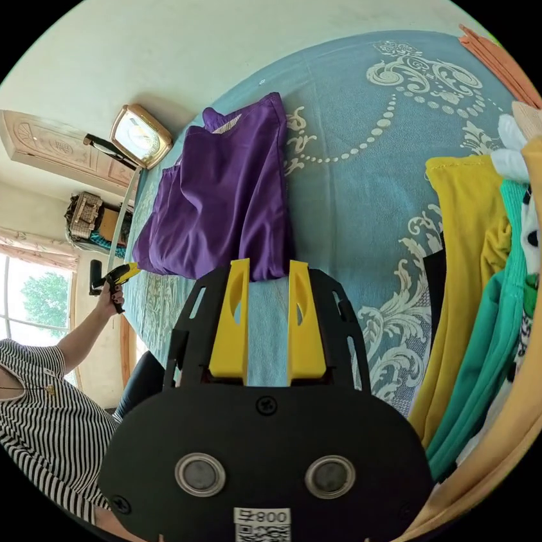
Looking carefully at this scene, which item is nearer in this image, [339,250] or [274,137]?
[339,250]

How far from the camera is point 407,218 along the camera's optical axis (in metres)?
0.153

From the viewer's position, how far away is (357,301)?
0.177 m

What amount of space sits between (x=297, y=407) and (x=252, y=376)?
223 mm

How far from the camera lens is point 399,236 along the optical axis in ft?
0.516

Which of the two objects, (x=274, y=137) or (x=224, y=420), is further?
(x=274, y=137)

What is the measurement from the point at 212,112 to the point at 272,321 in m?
0.575

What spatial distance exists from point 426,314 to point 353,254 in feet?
0.330

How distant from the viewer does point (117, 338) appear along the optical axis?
2.410 metres

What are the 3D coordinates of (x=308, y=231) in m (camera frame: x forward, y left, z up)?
(0.224, -0.049, 0.051)

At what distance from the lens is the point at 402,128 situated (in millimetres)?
155

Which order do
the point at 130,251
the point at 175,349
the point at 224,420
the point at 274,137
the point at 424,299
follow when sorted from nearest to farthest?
1. the point at 224,420
2. the point at 175,349
3. the point at 424,299
4. the point at 274,137
5. the point at 130,251

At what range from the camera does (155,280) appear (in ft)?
1.710

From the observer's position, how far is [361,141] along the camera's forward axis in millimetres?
191

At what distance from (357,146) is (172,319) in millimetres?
526

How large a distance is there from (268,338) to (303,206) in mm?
185

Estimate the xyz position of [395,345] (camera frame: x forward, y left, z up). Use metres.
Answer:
(0.145, -0.124, -0.075)

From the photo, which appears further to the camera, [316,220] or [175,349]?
[316,220]

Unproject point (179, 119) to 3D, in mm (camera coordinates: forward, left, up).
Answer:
(634, 457, 755)

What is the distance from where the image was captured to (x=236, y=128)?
1.092ft

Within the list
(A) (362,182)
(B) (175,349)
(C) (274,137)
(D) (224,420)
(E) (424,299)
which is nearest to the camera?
(D) (224,420)

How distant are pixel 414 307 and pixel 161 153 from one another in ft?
3.907

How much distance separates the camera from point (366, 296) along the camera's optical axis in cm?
17.2
